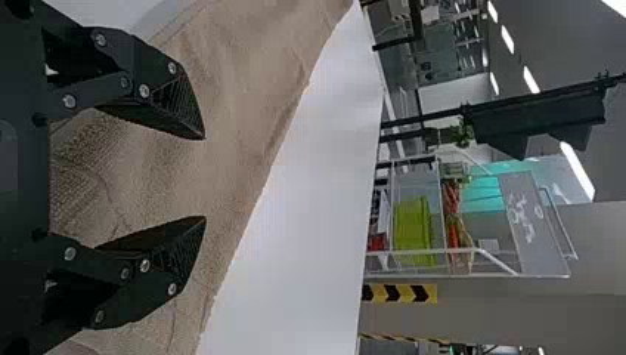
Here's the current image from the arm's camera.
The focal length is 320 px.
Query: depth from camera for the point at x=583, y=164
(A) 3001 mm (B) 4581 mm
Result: (B)
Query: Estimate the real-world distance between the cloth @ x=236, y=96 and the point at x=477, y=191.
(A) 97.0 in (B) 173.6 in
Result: (A)
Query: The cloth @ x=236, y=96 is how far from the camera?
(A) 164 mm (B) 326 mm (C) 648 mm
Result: (B)
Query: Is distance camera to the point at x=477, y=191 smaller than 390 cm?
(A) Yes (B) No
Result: (A)
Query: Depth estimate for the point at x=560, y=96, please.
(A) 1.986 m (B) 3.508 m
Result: (A)
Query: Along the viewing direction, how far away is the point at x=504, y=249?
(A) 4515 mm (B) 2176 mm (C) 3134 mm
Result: (B)
